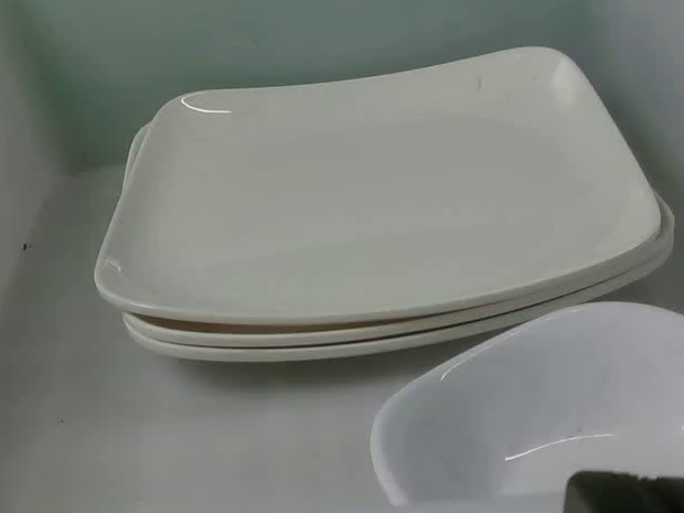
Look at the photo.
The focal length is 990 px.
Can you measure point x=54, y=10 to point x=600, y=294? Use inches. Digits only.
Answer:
13.7
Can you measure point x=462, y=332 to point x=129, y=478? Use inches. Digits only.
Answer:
5.4
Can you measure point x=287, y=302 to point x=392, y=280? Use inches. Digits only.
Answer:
1.7
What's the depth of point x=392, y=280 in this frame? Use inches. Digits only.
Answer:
15.7
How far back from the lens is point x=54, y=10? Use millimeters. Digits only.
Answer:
562
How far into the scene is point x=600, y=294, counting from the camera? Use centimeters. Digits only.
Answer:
39.5
